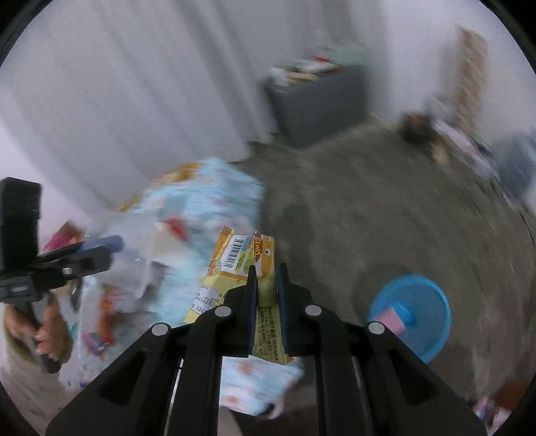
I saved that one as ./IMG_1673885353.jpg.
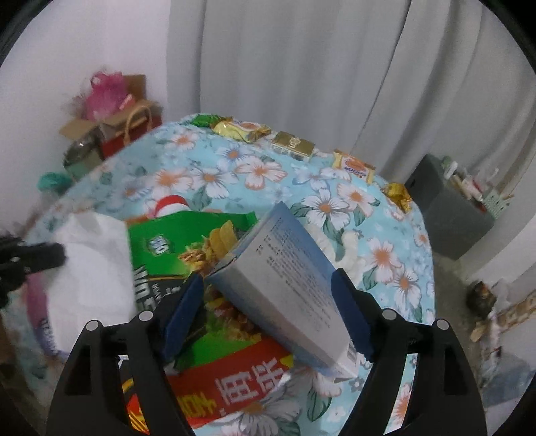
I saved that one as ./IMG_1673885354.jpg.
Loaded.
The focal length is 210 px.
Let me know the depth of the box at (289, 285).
11 centimeters
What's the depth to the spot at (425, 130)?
69 centimeters
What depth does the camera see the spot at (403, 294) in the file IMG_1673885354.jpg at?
21 centimeters
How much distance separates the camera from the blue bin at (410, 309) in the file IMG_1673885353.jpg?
54 centimeters
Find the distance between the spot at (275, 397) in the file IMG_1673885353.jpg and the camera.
25 centimeters
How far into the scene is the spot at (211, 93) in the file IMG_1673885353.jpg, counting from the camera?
92 centimeters
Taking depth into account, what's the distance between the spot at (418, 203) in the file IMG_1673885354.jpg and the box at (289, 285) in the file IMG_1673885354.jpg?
109 centimeters
